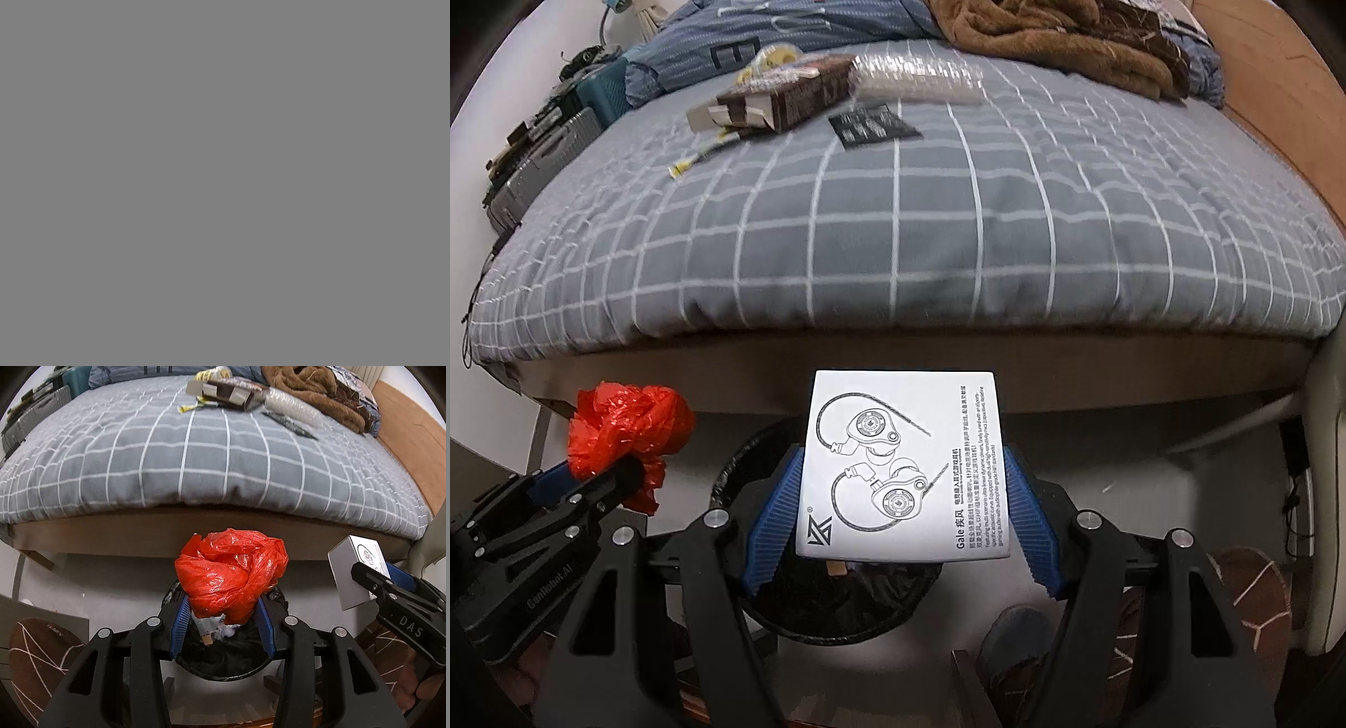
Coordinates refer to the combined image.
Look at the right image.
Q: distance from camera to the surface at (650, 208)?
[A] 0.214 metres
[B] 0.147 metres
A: [A] 0.214 metres
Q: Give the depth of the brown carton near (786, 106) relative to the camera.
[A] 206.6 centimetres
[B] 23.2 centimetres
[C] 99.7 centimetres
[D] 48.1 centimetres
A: [B] 23.2 centimetres
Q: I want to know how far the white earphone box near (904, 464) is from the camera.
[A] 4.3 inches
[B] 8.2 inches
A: [A] 4.3 inches
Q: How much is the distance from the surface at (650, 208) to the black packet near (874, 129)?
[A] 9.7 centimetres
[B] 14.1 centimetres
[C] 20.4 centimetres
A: [C] 20.4 centimetres
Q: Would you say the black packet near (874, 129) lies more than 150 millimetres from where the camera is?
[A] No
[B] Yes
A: [B] Yes
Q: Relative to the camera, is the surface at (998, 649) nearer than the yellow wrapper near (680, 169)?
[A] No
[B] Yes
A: [A] No
